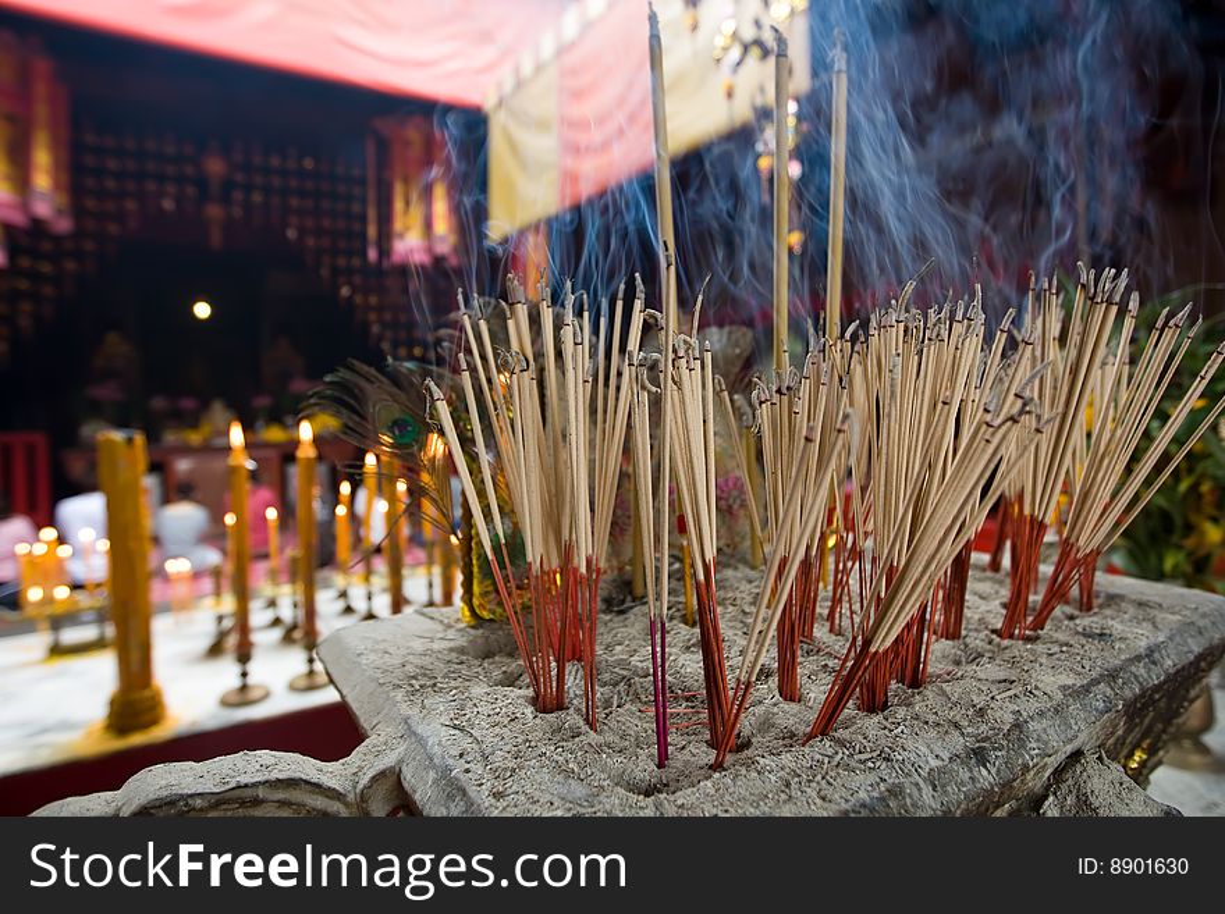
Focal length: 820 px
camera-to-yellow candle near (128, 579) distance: 80.6 centimetres
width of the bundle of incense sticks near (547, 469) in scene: 11.3 centimetres
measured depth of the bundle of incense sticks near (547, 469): 58.1 centimetres
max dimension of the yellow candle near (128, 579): 29.4 centimetres
